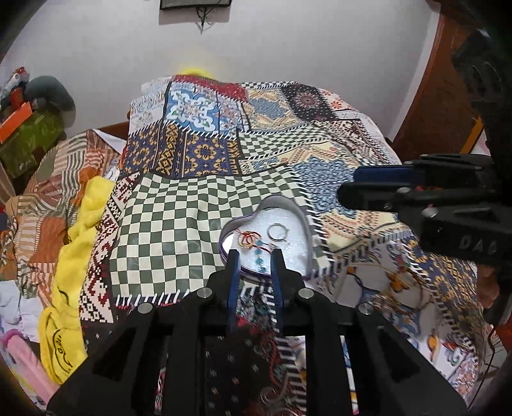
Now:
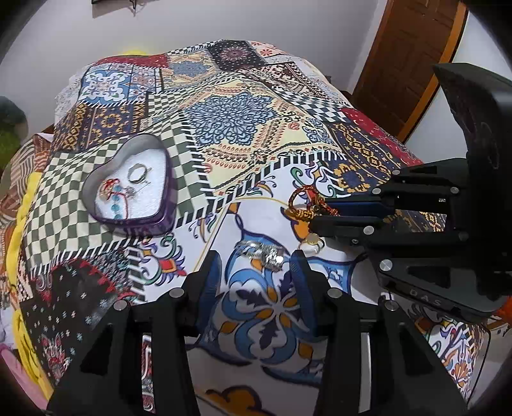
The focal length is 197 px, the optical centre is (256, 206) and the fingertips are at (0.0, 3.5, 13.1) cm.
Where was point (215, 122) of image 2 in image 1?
[324, 189]
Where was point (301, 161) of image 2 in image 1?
[391, 238]
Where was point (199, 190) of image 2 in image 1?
[322, 252]
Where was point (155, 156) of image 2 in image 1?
[290, 218]
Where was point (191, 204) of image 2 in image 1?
[317, 263]
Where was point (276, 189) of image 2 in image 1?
[381, 259]
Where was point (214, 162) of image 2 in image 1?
[330, 229]
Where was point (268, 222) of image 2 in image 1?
[379, 282]
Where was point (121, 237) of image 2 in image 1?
[253, 284]
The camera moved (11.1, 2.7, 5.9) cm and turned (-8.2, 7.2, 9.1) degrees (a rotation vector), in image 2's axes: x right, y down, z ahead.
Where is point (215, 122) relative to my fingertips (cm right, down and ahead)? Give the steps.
Match in image 1: (324, 189)
Lens distortion: too large to triangulate
Estimated depth ≈ 23.1 cm
Right of the camera ≈ -5.3 cm
Down from the camera ≈ -10.8 cm
From the fingertips = (right, down, depth) − fingertips = (-5.3, -10.8, 23.1) − (0.0, 3.5, 13.1) = (-5.3, -14.3, 10.0) cm
Between the fingers? no
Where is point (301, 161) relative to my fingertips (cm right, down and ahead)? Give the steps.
Match in image 1: (391, 238)
Lens distortion: too large to triangulate
Estimated depth ≈ 17.7 cm
Right of the camera ≈ 4.1 cm
Down from the camera ≈ -4.2 cm
From the fingertips = (right, down, depth) − fingertips = (4.1, -4.2, 17.7) − (0.0, 3.5, 13.1) = (4.1, -7.7, 4.6) cm
Between the fingers? no
